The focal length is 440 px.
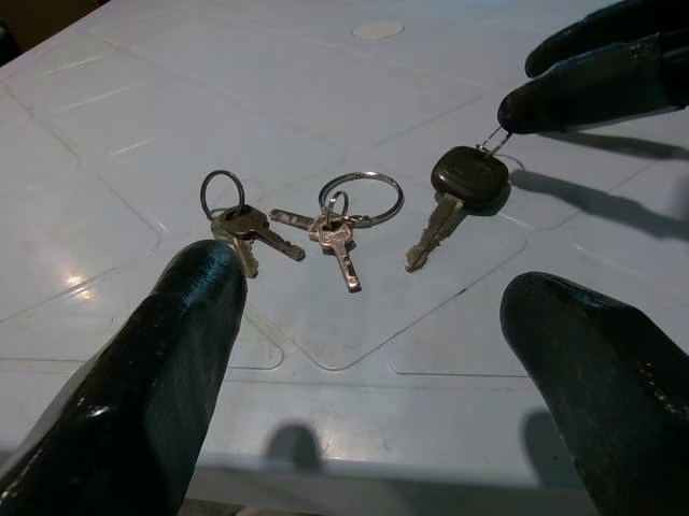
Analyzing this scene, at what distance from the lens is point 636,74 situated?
138 millimetres

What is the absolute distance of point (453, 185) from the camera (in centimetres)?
20.7

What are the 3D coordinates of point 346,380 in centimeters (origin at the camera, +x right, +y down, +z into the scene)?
(0.0, 4.5, 15.1)

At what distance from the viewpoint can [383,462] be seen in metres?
0.129

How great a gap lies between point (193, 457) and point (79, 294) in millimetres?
156

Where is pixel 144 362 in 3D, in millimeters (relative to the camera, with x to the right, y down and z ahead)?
(-28, 16, 61)

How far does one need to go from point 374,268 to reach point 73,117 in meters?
0.301

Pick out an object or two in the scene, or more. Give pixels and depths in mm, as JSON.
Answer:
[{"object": "keys", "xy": [321, 221], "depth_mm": 211}]

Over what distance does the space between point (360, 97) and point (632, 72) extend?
0.649ft

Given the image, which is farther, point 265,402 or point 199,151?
point 199,151

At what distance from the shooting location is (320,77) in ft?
1.135

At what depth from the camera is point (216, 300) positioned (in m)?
0.083

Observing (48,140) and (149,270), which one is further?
(48,140)

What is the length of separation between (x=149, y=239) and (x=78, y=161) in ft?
0.392

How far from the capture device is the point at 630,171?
212mm

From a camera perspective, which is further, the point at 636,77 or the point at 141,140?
the point at 141,140

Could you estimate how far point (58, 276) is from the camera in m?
0.209

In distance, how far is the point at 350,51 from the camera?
38.4 centimetres
